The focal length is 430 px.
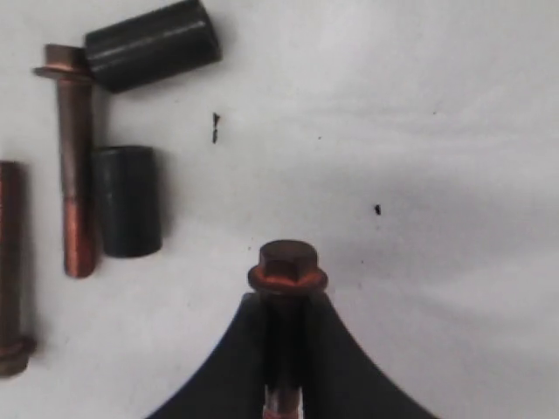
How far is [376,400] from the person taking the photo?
0.235 feet

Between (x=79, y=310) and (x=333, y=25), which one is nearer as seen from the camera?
(x=333, y=25)

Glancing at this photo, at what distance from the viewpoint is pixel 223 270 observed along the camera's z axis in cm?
15.1

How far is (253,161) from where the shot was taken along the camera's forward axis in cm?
14.2

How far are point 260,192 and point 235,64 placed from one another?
0.042 meters

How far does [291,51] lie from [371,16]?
26 mm

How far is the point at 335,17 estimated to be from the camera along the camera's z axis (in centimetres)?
13.2

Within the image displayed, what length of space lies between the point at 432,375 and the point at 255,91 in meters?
0.122

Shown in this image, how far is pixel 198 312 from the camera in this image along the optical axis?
6.07 inches

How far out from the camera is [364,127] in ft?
0.460

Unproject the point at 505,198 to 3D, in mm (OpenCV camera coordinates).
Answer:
(75, 2, 147)

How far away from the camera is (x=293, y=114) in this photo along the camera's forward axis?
0.139 meters

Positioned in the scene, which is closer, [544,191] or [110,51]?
[110,51]

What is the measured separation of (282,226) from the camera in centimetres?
14.8

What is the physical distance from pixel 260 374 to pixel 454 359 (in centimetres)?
10.4

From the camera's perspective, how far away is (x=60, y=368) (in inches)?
6.22

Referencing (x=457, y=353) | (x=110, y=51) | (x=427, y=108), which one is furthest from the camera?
(x=457, y=353)

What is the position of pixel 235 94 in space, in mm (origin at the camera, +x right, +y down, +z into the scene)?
(-16, -31, 137)

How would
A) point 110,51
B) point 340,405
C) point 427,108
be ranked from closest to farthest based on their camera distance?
point 340,405 → point 110,51 → point 427,108

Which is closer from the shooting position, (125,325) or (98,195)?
(98,195)

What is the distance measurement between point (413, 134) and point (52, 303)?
13.7 cm

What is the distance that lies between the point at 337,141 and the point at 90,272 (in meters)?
0.093

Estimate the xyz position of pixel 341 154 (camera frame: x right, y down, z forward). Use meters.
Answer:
(0.019, -0.012, 0.142)
